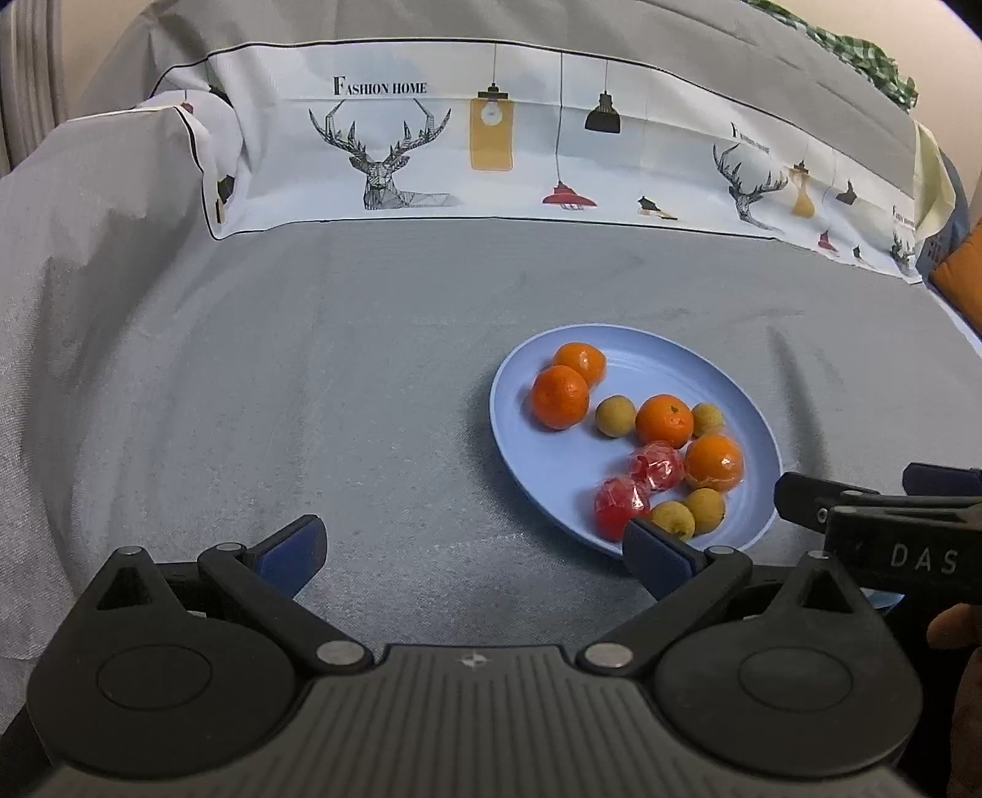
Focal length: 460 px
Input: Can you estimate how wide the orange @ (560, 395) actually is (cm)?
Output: 3.6 centimetres.
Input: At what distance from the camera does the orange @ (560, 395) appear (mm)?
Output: 272 millimetres.
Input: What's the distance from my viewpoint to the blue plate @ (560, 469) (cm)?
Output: 26.6 centimetres.
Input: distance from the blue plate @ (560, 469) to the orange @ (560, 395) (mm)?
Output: 45 millimetres.
